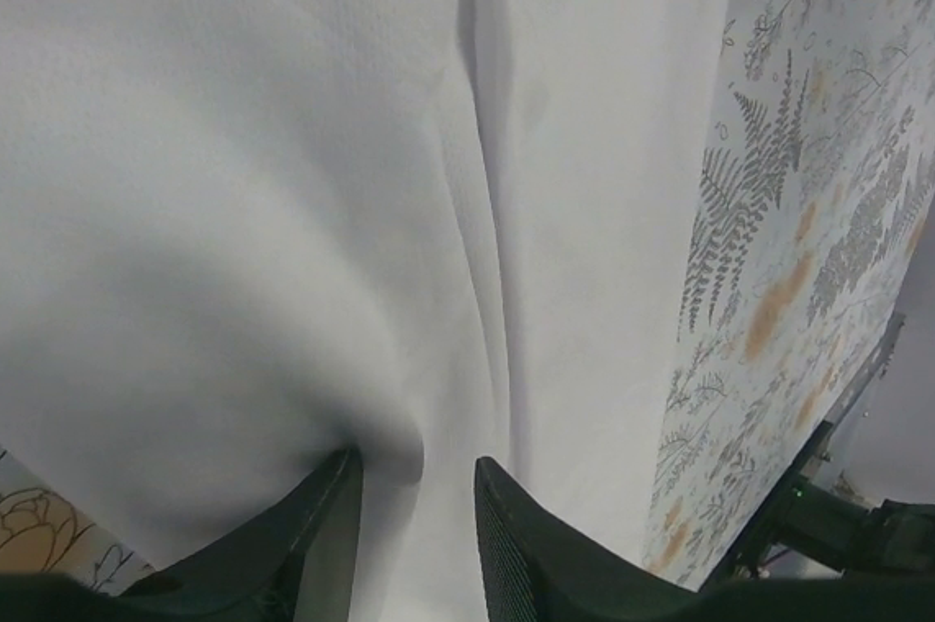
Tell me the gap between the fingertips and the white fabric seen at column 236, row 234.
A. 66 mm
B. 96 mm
A. 66 mm

